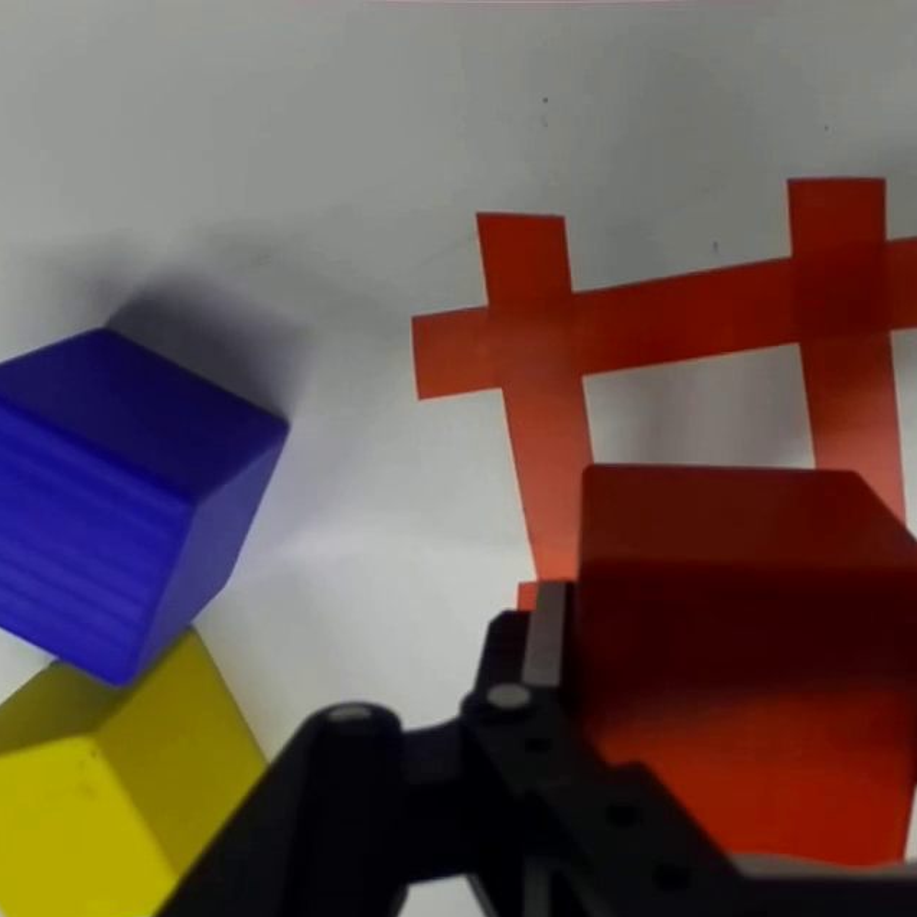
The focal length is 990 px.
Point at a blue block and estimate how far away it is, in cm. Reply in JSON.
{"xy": [88, 505], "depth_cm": 19.0}
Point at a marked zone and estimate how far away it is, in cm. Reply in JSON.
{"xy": [691, 309], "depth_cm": 20.8}
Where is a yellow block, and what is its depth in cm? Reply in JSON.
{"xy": [92, 793], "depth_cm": 21.7}
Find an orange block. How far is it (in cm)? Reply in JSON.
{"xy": [750, 766], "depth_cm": 14.3}
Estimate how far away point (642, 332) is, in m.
0.211
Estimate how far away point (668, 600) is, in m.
0.137
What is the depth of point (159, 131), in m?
0.210
